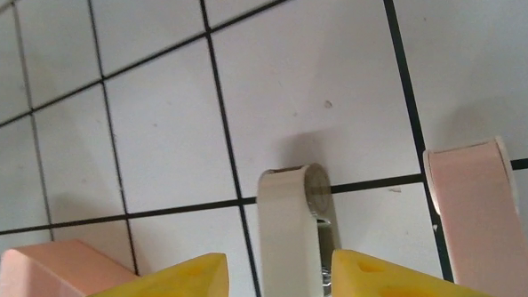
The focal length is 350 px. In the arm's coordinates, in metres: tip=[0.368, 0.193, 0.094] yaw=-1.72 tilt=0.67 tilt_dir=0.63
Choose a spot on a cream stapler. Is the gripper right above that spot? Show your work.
Cream stapler: at (289, 222)
Spot straight below the gripper: (364, 211)
Offset right in the picture ≈ -0.022 m
Offset up in the picture ≈ 0.001 m
Picture right, in the arm's axes = (cos(yaw), sin(yaw)) = (cos(-1.72), sin(-1.72)) = (-0.149, -0.989)
Picture up, in the arm's axes = (-sin(yaw), cos(yaw)) = (0.989, -0.149)
Move = offset right × picture right + offset up × picture up = -0.022 × (-0.149, -0.989) + 0.001 × (0.989, -0.149) = (0.004, 0.022) m
Target = tip + move = (0.368, 0.193) + (0.004, 0.022) = (0.372, 0.215) m
Length of the move = √(0.004² + 0.022²) = 0.022 m
Lined up (within 0.02 m)? 0.022 ≥ 0.02, so no
